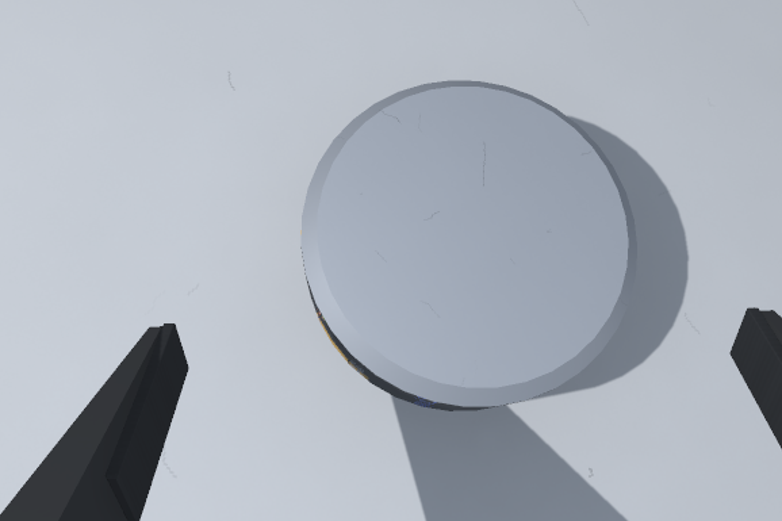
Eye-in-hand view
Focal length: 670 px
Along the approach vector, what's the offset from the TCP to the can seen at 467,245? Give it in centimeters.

3.6

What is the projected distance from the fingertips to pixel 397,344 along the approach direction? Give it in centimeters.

1.6

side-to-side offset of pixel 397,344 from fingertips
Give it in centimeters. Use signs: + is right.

-1.2

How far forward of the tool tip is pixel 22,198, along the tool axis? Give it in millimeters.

69

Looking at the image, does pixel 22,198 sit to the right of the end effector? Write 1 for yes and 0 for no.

0

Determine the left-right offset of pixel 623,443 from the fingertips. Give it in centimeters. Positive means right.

5.0

